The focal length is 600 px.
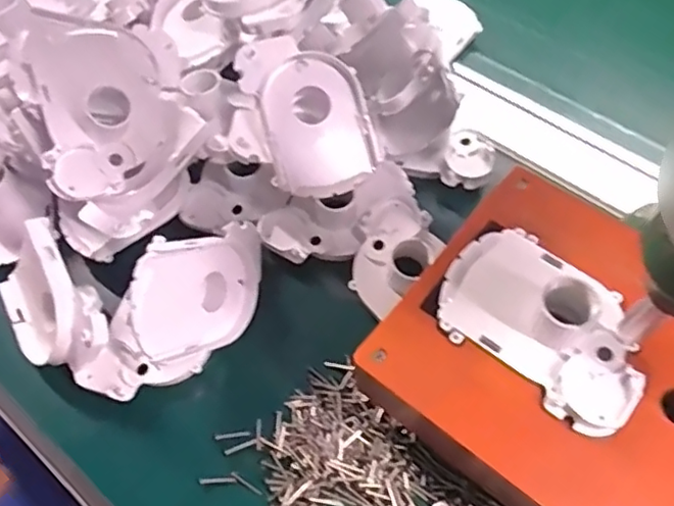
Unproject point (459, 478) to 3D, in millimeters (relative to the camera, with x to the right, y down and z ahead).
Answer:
(65, 121, 320)

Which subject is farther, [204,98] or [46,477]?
[46,477]

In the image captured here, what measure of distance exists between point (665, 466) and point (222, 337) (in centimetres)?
23.9

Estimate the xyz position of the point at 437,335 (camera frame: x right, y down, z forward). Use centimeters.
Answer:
(4.9, 4.0, 29.2)

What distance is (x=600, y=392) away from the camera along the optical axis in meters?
0.27

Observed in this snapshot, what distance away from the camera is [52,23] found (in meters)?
0.35

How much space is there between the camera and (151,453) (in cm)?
33.7

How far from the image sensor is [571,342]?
0.28 metres

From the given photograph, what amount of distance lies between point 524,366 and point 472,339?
0.03m

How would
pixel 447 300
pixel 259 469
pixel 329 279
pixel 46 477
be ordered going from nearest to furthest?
1. pixel 447 300
2. pixel 259 469
3. pixel 329 279
4. pixel 46 477

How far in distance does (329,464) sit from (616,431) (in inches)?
5.79

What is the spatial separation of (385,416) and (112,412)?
6.22 inches

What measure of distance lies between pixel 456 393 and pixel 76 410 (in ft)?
0.72

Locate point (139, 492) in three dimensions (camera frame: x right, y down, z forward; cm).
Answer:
(-10.8, 13.1, 32.7)

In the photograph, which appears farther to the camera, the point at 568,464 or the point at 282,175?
the point at 282,175

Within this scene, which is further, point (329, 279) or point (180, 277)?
point (329, 279)

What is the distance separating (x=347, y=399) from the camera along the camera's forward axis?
1.128 ft

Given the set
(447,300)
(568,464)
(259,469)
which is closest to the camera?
(568,464)

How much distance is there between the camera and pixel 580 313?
0.894 feet

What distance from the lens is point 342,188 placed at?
1.219 ft

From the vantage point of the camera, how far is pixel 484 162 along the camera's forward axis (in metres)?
0.41

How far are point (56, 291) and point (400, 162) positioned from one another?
0.23 m

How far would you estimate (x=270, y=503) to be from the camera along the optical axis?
1.050 feet
